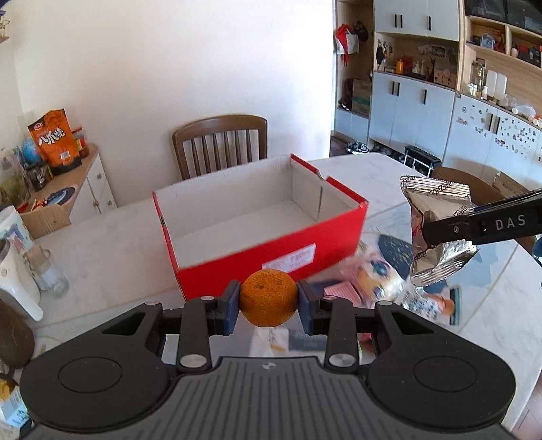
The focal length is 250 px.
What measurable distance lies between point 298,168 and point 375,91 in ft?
8.917

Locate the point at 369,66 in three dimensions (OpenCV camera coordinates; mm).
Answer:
(1210, -1902, 2415)

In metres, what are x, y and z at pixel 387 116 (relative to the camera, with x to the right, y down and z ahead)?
(1.348, -1.233, 2.449)

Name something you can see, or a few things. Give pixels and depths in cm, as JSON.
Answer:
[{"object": "red box", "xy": [271, 249], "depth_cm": 27.4}, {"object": "orange", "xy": [268, 297], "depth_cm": 12.0}]

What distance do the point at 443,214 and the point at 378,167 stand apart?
1.579ft

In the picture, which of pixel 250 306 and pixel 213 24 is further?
pixel 213 24

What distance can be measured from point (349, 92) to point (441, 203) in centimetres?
318.1

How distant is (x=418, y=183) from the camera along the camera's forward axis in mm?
207

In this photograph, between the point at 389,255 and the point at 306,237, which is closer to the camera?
the point at 306,237

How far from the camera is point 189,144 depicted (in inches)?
45.29

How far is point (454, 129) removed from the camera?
173.1 centimetres

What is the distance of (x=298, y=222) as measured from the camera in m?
0.460

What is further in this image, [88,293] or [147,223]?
[147,223]

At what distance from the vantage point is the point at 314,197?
1.474ft

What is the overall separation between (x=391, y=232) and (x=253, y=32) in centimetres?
102.5

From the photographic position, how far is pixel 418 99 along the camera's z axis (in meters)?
1.993

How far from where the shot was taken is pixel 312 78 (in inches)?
42.59

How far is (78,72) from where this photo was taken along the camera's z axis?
2.358ft
